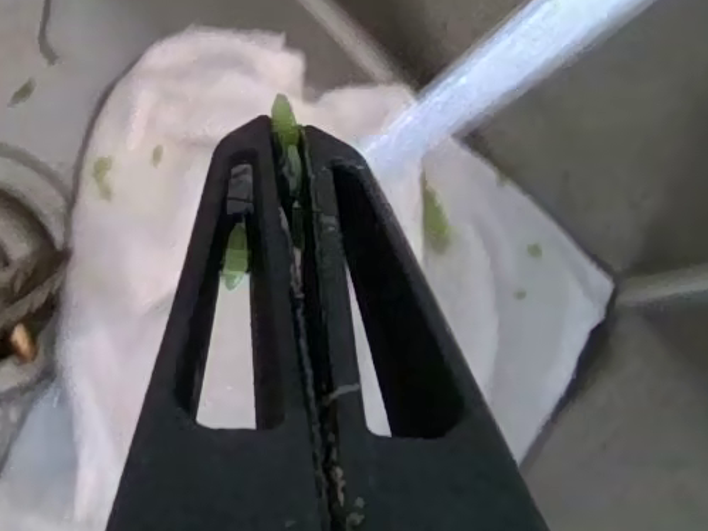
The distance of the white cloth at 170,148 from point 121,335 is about 9.4 centimeters.
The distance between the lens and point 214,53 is 45.1 centimeters.
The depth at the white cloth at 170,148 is 43.5 centimeters.
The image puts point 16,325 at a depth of 40.5 centimeters.
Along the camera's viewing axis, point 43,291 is 40.7 centimeters out.
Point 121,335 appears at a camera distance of 40.7 centimeters.
